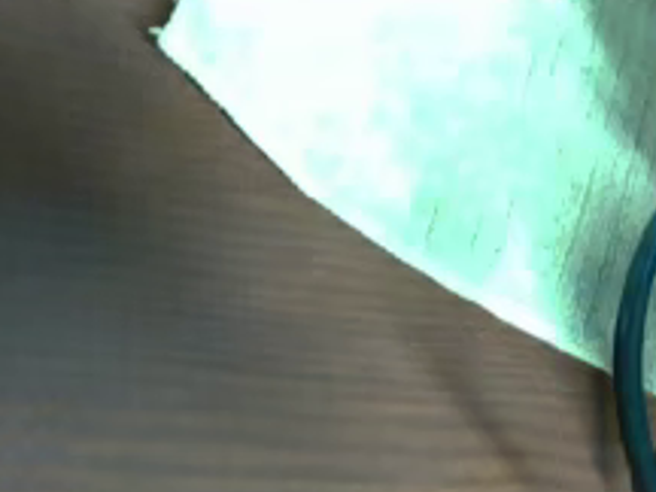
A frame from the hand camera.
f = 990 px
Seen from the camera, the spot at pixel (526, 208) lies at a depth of 317 millimetres.
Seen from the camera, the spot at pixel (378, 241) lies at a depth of 288 millimetres.
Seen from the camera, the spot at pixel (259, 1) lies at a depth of 291 millimetres.
